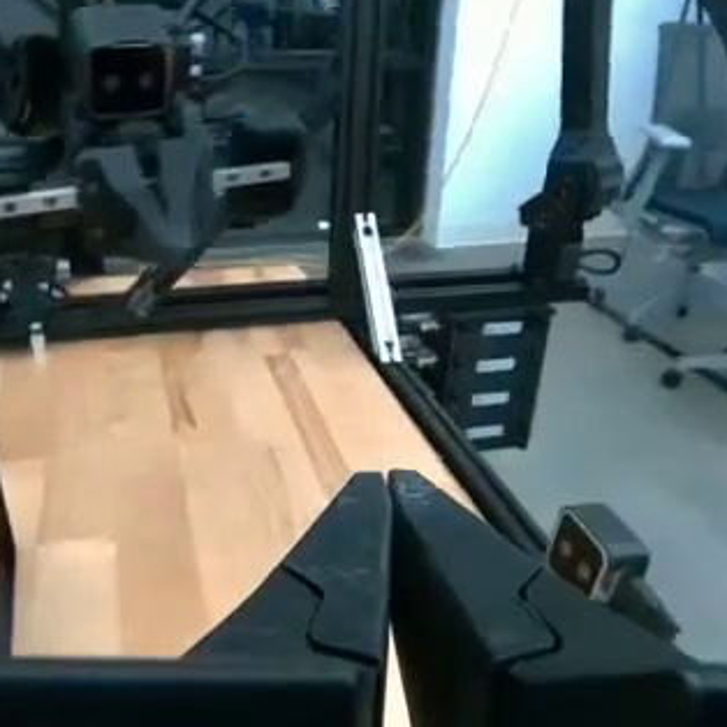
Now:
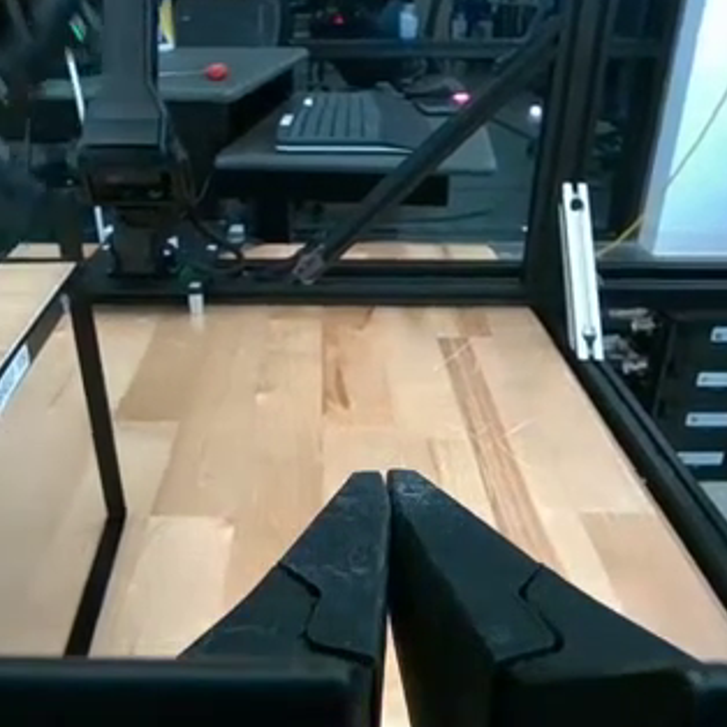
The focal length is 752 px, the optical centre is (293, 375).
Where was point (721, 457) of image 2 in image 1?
[501, 429]
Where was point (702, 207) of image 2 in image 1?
[473, 204]
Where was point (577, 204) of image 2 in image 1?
[368, 231]
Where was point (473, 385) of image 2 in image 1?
[299, 394]
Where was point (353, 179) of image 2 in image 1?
hidden
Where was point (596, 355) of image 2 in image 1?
[395, 357]
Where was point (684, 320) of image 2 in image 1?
[461, 320]
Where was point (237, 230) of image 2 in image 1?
[63, 267]
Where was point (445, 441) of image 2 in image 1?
[283, 446]
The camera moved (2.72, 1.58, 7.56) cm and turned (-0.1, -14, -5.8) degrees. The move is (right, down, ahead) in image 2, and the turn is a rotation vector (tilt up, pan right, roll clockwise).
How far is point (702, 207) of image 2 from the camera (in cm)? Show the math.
Same point in image 1: (473, 204)
Lens distortion: small
With the camera's turn undone = (473, 204) rotated by (0.1, 14, 5.8) degrees = (703, 216)
Parallax in y = 216 - 207 = 9 px, too small to triangulate
Estimated depth ~ 301.9 cm
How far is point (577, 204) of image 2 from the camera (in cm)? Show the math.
Same point in image 1: (368, 231)
Lens distortion: small
With the camera's turn undone = (368, 231) rotated by (0.1, 14, 5.8) degrees = (578, 240)
Parallax in y = 240 - 204 = 36 px
Pixels from centre = 240 - 375 = -135 px
Depth = (focal length * move down - pixels from centre * move ahead) / parallax = (752 * 1.58 - (-135) * 7.56) / 36 = (1188.16 - (-1020.6)) / 36 = 2208.76 / 36 = 61.4 cm
